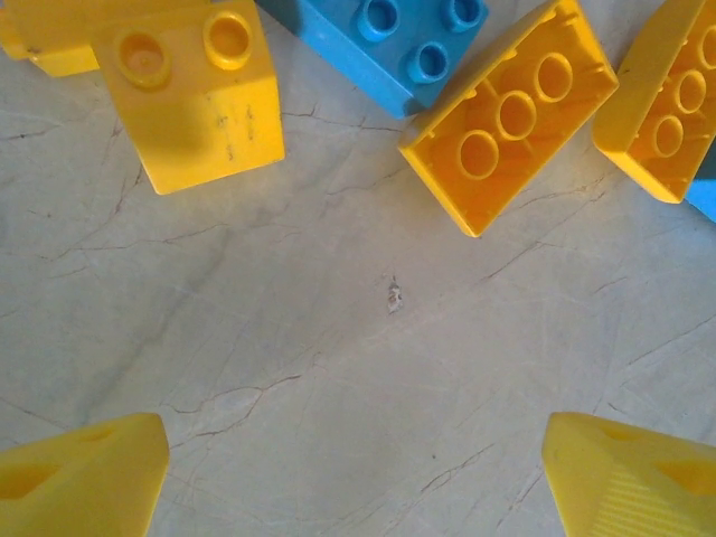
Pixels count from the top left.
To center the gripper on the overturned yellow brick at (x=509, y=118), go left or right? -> right
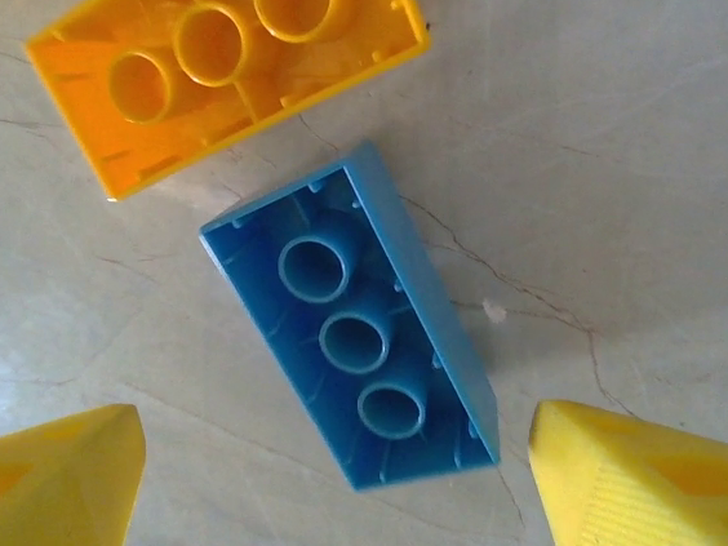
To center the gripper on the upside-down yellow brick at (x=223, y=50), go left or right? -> left
